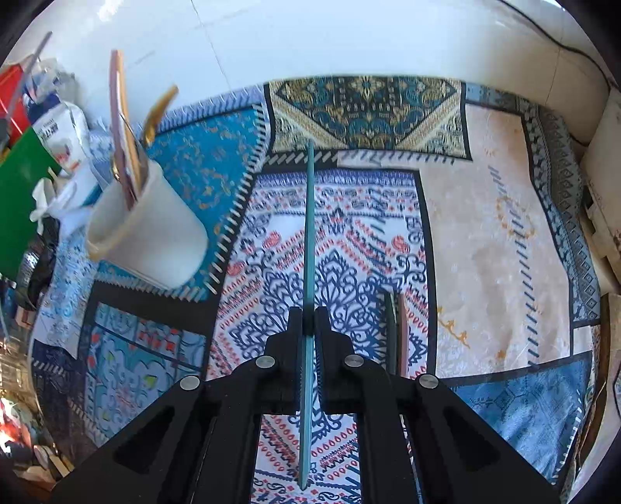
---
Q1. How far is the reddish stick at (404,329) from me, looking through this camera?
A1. About 153 mm

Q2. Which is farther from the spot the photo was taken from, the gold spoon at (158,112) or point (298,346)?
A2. The gold spoon at (158,112)

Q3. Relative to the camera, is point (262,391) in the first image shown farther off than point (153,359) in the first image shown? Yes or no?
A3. No

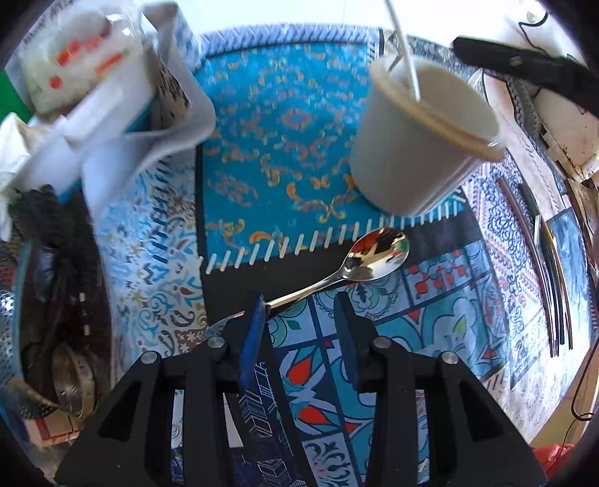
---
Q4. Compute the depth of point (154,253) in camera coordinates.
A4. About 147 mm

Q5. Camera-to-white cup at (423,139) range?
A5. About 90 mm

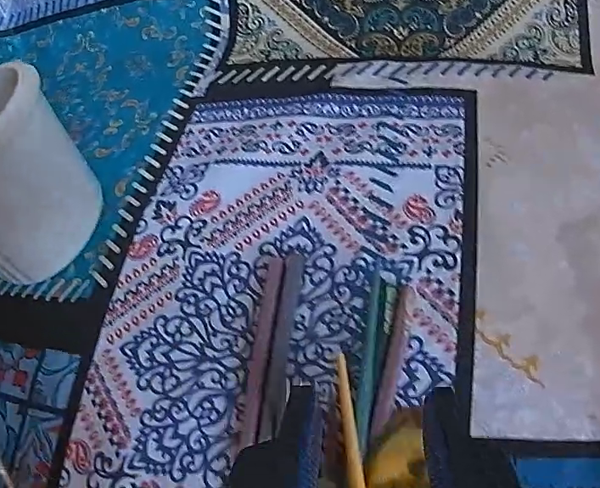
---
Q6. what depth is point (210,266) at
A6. About 253 mm

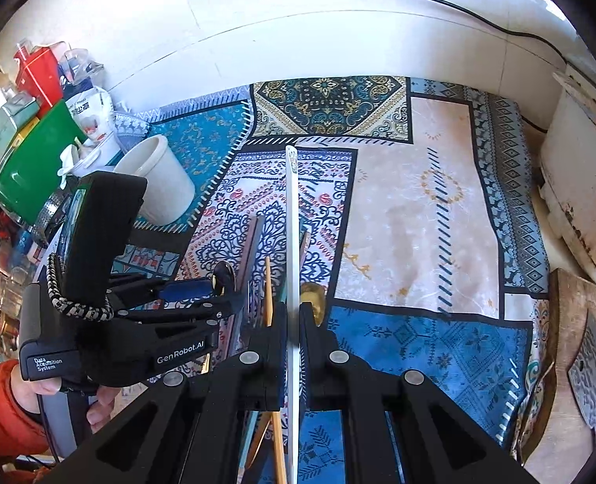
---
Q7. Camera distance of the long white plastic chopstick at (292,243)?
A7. About 121 mm

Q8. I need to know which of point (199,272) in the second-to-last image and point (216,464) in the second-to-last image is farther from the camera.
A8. Point (199,272) in the second-to-last image

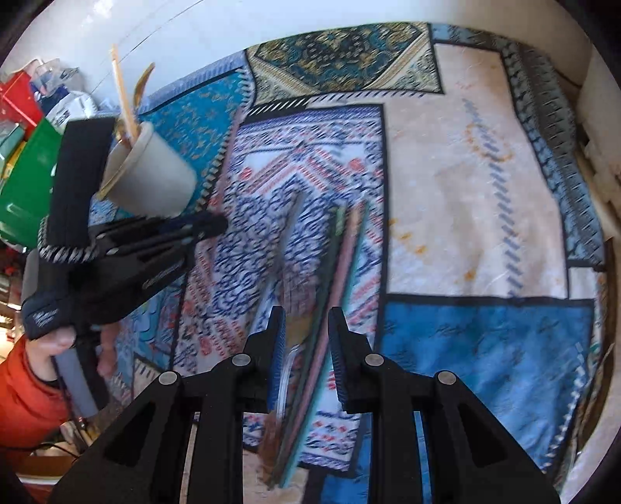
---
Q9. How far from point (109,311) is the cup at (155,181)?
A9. About 153 mm

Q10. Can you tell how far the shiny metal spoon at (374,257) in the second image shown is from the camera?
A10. About 148 mm

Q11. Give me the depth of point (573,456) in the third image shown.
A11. About 166 mm

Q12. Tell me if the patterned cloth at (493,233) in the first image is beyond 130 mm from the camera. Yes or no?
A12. Yes

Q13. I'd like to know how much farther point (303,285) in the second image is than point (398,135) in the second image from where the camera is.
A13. About 45 mm

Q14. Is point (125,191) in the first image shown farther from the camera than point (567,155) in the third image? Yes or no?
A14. No

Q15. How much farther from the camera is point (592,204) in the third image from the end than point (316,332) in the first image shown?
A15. 127 mm

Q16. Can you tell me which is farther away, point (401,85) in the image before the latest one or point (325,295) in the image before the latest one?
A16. Point (401,85) in the image before the latest one

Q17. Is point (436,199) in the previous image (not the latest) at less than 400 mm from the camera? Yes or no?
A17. Yes

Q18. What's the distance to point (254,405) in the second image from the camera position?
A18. About 116 mm

